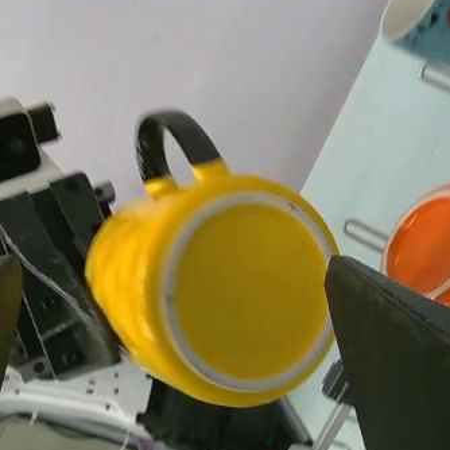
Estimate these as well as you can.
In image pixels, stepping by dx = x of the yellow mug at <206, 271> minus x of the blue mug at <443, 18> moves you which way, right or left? left
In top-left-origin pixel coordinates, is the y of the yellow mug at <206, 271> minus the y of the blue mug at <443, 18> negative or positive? positive
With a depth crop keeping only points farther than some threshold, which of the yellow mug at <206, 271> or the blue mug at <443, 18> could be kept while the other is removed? the blue mug
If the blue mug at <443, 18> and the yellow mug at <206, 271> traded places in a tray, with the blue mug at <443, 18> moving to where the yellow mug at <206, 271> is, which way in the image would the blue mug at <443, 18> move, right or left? left
